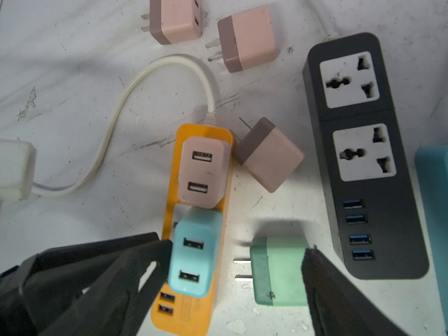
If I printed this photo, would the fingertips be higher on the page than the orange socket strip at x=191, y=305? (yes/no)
yes

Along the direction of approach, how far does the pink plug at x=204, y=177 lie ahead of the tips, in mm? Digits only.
47

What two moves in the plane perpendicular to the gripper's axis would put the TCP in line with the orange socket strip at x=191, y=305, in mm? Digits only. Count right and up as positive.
[-20, -102]

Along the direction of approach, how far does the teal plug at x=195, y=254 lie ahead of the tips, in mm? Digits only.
27

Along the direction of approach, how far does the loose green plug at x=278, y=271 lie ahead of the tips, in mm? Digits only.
41

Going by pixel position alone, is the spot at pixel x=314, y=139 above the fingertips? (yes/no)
yes

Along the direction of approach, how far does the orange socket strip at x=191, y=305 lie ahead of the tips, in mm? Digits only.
37

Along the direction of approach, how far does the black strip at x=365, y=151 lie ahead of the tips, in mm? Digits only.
69

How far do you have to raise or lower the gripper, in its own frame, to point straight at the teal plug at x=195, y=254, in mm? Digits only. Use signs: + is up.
-32

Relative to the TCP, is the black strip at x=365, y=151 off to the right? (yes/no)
yes

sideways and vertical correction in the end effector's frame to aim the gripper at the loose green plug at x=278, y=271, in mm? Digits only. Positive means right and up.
[46, -70]

